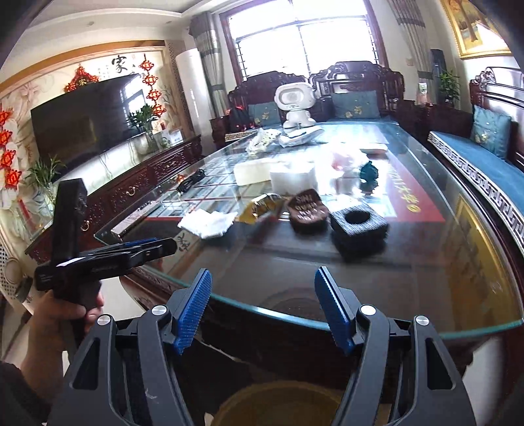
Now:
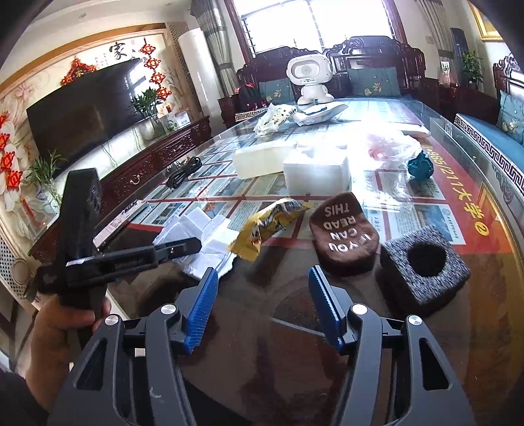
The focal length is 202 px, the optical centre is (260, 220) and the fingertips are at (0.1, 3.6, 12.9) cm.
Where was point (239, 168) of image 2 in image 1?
[238, 177]
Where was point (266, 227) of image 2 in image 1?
[260, 207]
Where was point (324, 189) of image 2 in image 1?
[297, 190]
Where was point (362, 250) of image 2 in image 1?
[318, 218]
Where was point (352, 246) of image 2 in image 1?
[313, 217]
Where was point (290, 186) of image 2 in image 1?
[274, 188]
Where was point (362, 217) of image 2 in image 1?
[320, 203]
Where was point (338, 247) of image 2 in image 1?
[303, 217]
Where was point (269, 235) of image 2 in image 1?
[262, 213]
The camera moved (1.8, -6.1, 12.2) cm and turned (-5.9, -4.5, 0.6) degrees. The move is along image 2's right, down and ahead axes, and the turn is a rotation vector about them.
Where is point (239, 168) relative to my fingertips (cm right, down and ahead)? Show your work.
In image 1: (238, 177)
Lens distortion: too large to triangulate
Estimated depth ≈ 35.0 cm
Right of the camera ≈ -3.7 cm
Down from the camera ≈ -9.2 cm
From the fingertips = (right, down, depth) − fingertips = (-3.7, -9.2, 35.0) − (0.1, 3.6, 12.9) = (-3.8, -12.8, 22.1) cm
Between the fingers? no
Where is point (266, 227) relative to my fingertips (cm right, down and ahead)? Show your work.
In image 1: (260, 207)
Lens distortion: small
With the camera's turn undone = (260, 207) rotated by (5.9, 4.5, -0.6) degrees = (276, 186)
Disparity in y = 186 − 227 = -41 px
Pixels from centre = 186 − 220 = -34 px
Depth = (focal length × move down − pixels from centre × move ahead) ÷ disparity = (202 × (-6.1) − (-34) × 12.2) ÷ (-41) = (-1232.2 − (-414.8)) ÷ (-41) = -817.4 ÷ (-41) = 19.9 cm
Right of the camera = (x − centre x) × depth ÷ focal length = (266 − 260) × 19.9 ÷ 202 = 0.6 cm
Down from the camera = (y − centre y) × depth ÷ focal length = (227 − 220) × 19.9 ÷ 202 = 0.7 cm
From the fingertips = (right, down, depth) − fingertips = (0.6, 0.7, 19.9) − (0.1, 3.6, 12.9) = (0.5, -2.9, 7.0) cm
Between the fingers? no
